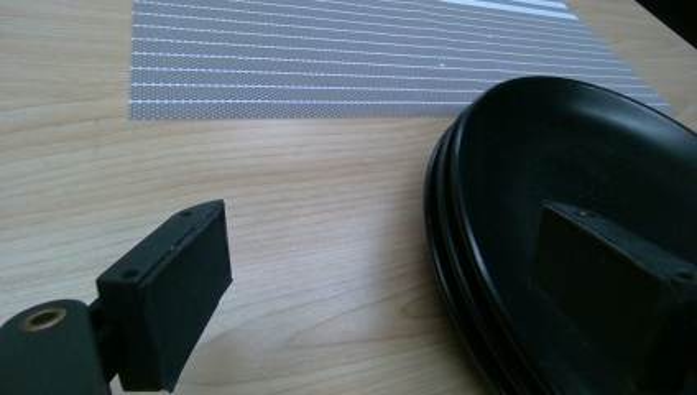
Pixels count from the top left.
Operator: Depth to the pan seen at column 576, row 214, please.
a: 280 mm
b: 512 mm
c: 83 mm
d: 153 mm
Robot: c: 83 mm
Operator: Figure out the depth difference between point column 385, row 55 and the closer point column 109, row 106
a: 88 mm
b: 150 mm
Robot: a: 88 mm
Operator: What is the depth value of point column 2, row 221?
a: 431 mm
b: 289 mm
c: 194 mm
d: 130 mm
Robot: d: 130 mm
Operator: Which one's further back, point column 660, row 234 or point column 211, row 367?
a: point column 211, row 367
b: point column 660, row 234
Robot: b: point column 660, row 234
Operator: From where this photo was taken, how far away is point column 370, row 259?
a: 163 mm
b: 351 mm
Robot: a: 163 mm
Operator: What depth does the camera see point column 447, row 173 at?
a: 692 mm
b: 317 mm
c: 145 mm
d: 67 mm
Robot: c: 145 mm
